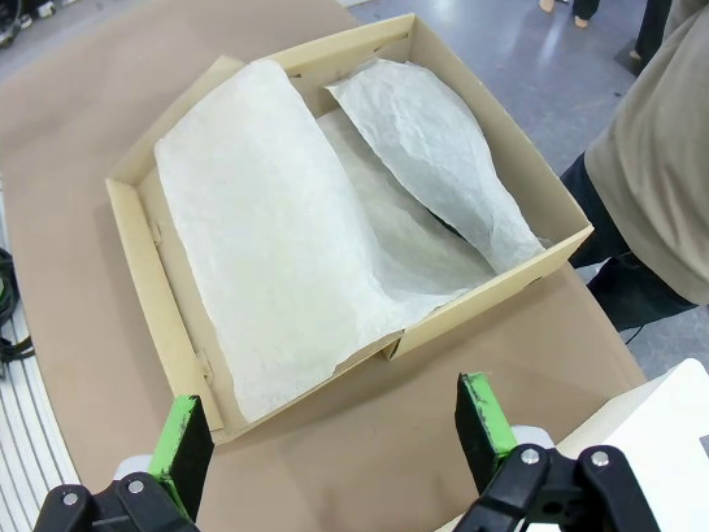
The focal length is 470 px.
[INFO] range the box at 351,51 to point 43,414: 64.6 cm
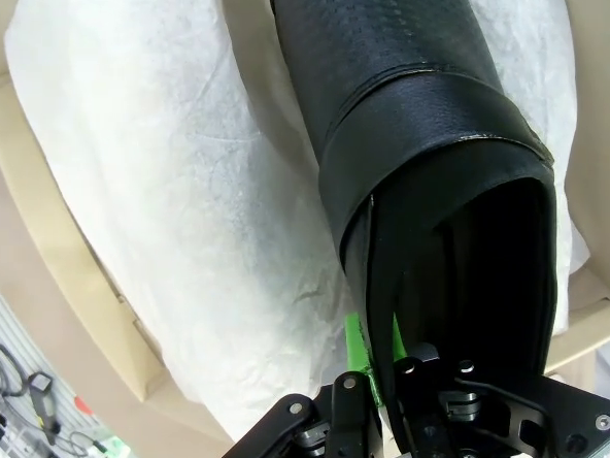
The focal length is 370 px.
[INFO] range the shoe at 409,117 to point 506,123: 2.6 cm
